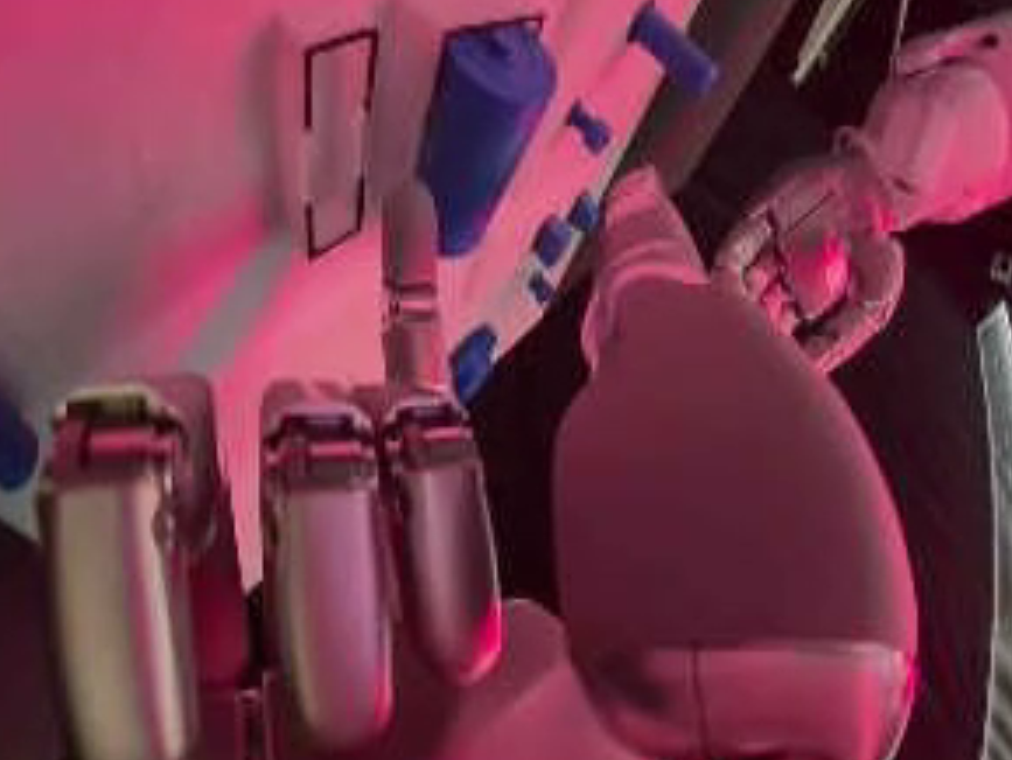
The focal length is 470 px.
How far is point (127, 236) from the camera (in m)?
0.086
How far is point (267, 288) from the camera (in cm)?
13.6
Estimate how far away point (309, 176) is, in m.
0.107
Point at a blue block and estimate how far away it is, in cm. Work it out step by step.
Location: (484, 124)
Endpoints: (428, 123), (527, 146)
Span in the image = sqrt((527 - 428)^2 + (146 - 123)^2) = 102 px
Actual span ≈ 2.7 cm
Distance from the camera = focal length * actual span / span in the image = 470 * 2.7 / 102 = 12.4 cm
